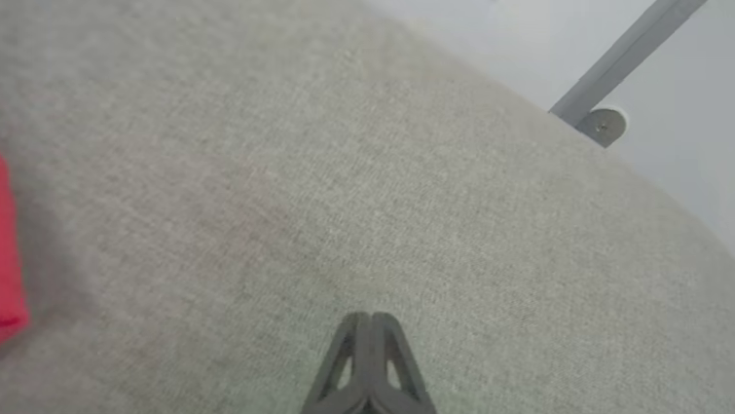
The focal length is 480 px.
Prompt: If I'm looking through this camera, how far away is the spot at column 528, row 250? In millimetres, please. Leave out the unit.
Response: 207

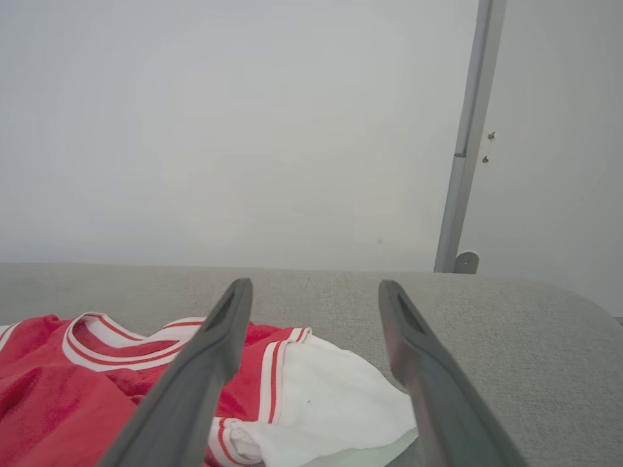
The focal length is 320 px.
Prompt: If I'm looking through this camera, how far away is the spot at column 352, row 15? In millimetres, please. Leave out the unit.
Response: 376

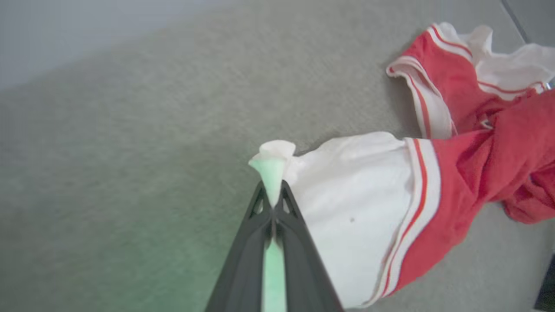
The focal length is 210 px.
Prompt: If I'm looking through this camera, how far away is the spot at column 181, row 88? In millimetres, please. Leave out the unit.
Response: 141

